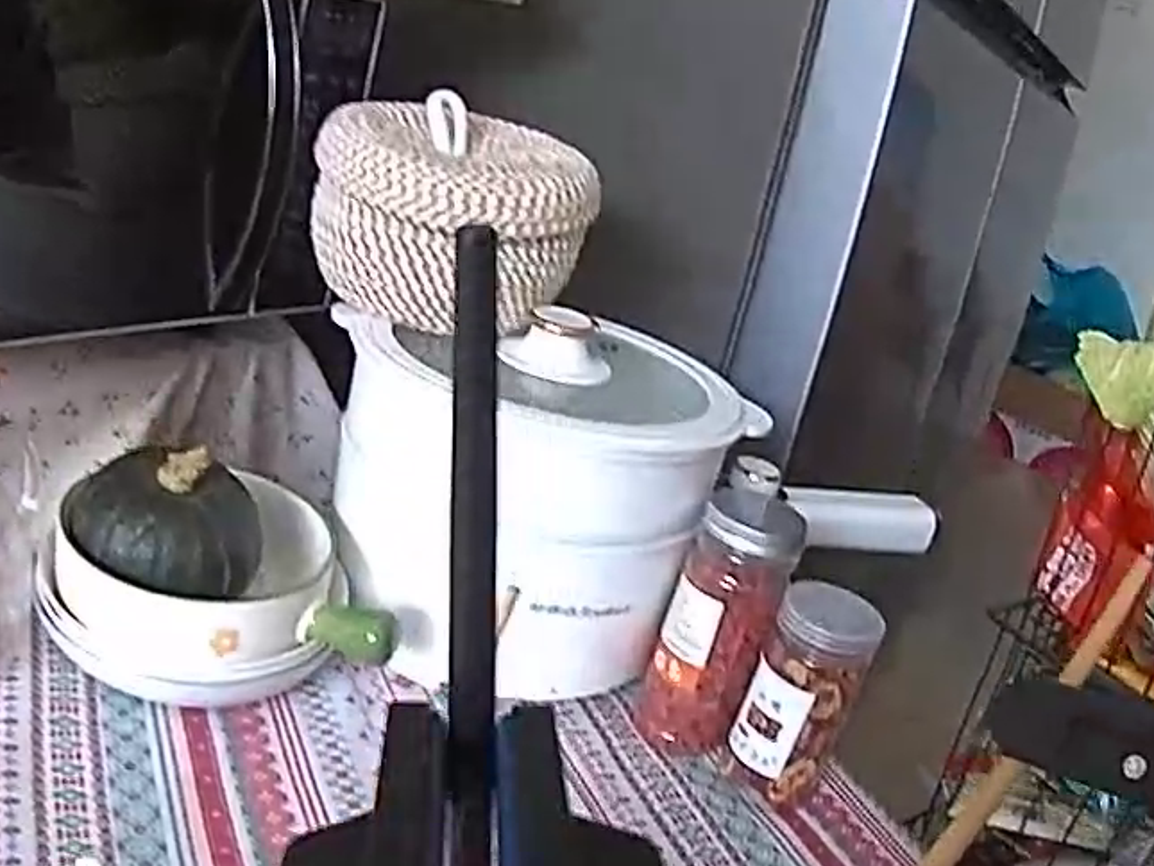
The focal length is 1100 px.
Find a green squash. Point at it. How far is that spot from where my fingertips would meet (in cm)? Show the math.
Where the fingertips would meet: pixel (464, 748), depth ≈ 13.1 cm
Green squash: pixel (161, 517), depth ≈ 53.2 cm
Forward = object depth − fingertip depth = 53.2 − 13.1 = 40.1 cm
Right of the fingertips ≈ -15.0 cm
Down from the fingertips ≈ -0.7 cm
Distance = √(forward² + right² + down²) = √(40.1² + (-15.0)² + (-0.7)²) = 42.8 cm
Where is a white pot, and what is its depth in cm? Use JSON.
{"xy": [619, 428], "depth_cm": 55.2}
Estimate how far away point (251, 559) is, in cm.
55.8
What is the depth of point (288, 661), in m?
0.554
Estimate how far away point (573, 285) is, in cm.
89.9
